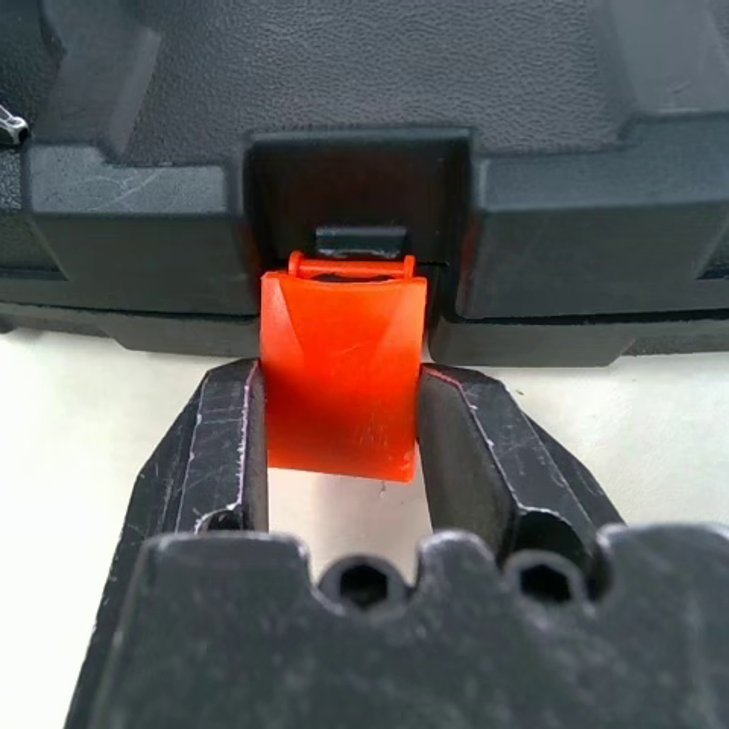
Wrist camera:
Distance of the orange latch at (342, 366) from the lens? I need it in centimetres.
Along the camera's viewing axis, the orange latch at (342, 366) is 10.0 cm out.
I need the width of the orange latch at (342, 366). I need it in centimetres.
Side to side, the width of the orange latch at (342, 366) is about 2.7 cm.
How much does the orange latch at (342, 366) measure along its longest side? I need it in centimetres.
Tip to tip, the orange latch at (342, 366) measures about 3.8 cm.
